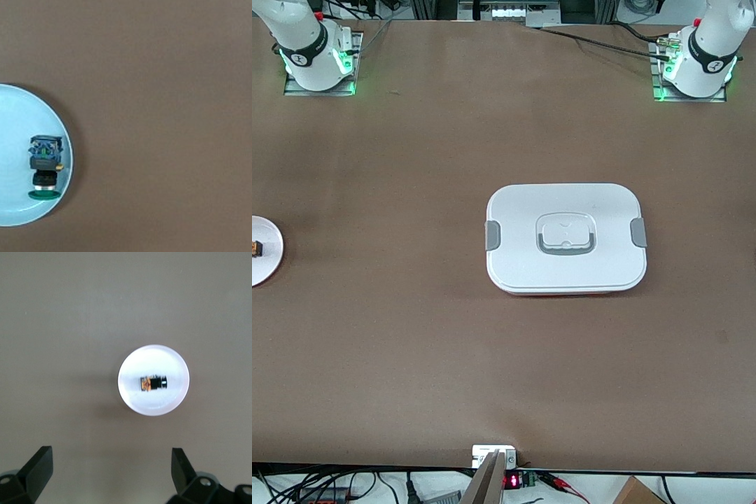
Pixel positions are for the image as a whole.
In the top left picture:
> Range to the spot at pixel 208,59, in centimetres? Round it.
55
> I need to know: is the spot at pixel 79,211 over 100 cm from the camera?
No
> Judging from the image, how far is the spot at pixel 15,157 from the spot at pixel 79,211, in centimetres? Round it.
11
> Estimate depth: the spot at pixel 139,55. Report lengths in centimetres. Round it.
56
